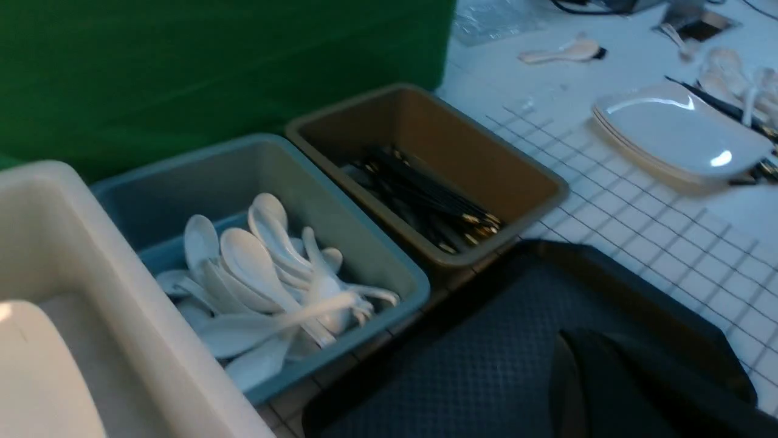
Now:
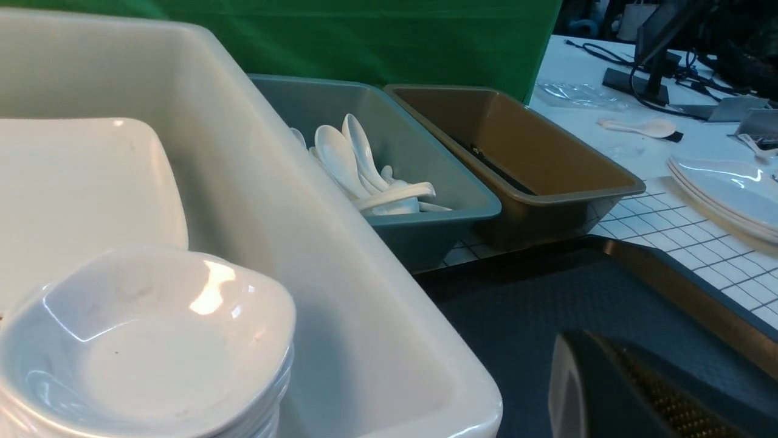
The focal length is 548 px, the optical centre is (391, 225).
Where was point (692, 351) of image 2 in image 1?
hidden
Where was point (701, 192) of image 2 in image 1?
[626, 141]
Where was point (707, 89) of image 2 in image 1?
out of view
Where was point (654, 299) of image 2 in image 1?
[589, 307]
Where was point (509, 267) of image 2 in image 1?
[449, 316]
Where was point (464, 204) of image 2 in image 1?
[393, 278]
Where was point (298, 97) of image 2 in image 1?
[195, 176]
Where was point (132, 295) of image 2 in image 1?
out of view
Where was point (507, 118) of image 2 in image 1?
[423, 113]
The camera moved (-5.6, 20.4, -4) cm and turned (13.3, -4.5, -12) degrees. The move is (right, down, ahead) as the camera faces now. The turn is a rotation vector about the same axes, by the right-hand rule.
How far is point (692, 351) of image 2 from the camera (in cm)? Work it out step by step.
In image 1: hidden, so can't triangulate
Depth by eye ≈ 54.9 cm
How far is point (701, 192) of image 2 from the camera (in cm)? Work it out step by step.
In image 1: (626, 141)
Lens distortion: small
Without the rotation = (626, 141) rotated by (-13.3, 4.5, 12) degrees = (679, 325)
Disparity in y = 325 − 192 = 133 px
Pixels from centre = 325 − 225 = 100 px
Depth = (focal length × move down − pixels from centre × move ahead) ÷ disparity = (548 × 20.4 − 100 × (-4)) ÷ 133 = (11179.2 − (-400)) ÷ 133 = 11579.2 ÷ 133 = 87.1 cm
